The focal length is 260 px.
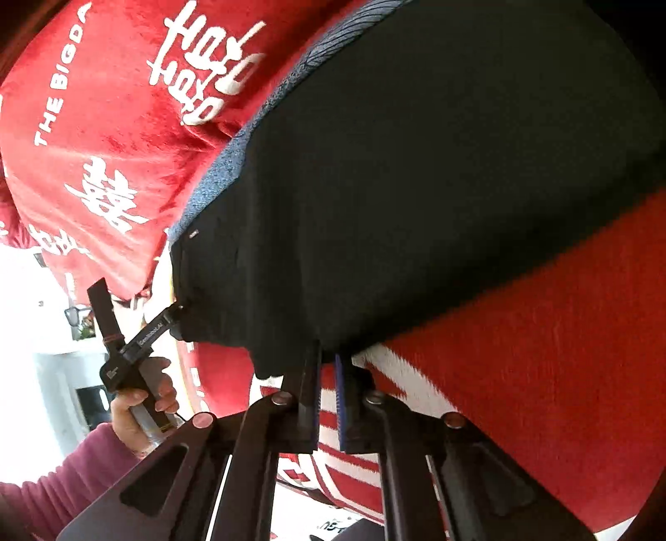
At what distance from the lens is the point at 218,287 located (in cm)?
22.8

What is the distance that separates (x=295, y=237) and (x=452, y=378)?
10.3cm

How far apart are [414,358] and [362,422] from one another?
0.142 feet

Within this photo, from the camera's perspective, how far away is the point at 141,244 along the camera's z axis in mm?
488

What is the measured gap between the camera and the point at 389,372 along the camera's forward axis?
0.112 meters

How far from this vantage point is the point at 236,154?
0.203 m

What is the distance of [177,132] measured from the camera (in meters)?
0.261

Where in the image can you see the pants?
[416,187]

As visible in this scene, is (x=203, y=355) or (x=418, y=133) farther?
(x=203, y=355)

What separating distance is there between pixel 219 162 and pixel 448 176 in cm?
22.1

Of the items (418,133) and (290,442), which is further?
(418,133)

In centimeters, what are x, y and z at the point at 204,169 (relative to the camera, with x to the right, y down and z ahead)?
(-19.8, -18.2, 34.9)

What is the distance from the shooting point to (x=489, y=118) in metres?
0.069

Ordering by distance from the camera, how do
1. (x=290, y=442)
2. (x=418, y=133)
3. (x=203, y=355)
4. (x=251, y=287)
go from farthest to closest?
(x=203, y=355) → (x=251, y=287) → (x=418, y=133) → (x=290, y=442)

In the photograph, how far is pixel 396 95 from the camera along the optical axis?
94mm

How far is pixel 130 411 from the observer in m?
0.200

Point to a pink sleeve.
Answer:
[91, 457]

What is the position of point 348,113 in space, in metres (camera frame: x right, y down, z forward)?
(0.011, -0.090, 0.114)

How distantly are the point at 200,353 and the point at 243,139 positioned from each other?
28.3cm
